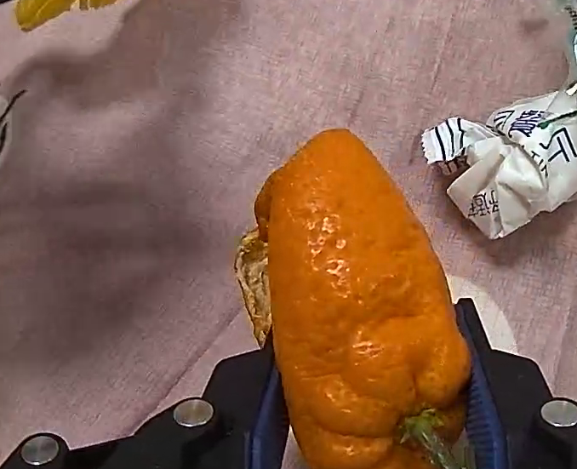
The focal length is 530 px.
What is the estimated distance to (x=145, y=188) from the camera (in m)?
0.179

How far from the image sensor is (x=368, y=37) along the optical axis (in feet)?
0.589

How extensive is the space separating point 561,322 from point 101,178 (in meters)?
0.158

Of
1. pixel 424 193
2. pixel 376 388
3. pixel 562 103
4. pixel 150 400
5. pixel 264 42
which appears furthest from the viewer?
pixel 264 42

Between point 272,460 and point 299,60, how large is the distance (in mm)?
147

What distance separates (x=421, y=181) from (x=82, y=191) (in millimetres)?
120

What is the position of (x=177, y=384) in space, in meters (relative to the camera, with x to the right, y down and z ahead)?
(-0.034, 0.045, 0.150)

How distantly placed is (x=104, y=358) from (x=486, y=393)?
11.6 centimetres

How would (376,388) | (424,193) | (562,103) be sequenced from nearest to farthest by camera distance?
(376,388)
(562,103)
(424,193)

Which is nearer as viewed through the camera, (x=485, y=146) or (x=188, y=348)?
(x=485, y=146)

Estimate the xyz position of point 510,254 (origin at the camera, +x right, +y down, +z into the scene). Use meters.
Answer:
(0.066, 0.007, 0.147)

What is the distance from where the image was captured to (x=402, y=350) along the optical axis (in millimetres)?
84

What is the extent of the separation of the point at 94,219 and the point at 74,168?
0.023m

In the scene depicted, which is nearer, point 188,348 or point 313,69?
point 188,348

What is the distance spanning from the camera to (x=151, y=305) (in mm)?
165

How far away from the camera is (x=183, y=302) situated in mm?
166

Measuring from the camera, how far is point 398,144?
0.173 meters

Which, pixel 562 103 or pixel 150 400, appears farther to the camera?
pixel 150 400

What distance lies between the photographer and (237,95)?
19.0 cm

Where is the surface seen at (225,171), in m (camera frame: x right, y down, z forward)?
(-0.022, -0.022, 0.182)

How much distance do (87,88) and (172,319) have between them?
0.336ft

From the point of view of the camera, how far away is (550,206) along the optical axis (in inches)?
5.02

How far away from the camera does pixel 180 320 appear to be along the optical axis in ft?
0.535
